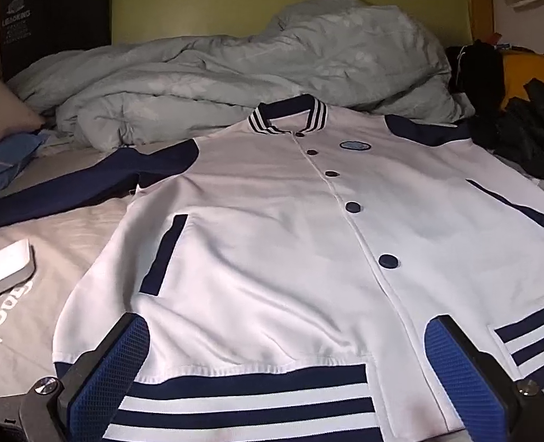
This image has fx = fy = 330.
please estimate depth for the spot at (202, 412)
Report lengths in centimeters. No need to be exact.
16 cm.

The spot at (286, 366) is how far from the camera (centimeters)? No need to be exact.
19 cm.

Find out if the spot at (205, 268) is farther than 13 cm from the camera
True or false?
True.

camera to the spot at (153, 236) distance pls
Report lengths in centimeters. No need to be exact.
34 cm.

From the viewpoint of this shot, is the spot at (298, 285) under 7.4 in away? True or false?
False.

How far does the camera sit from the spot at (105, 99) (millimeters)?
694 mm.

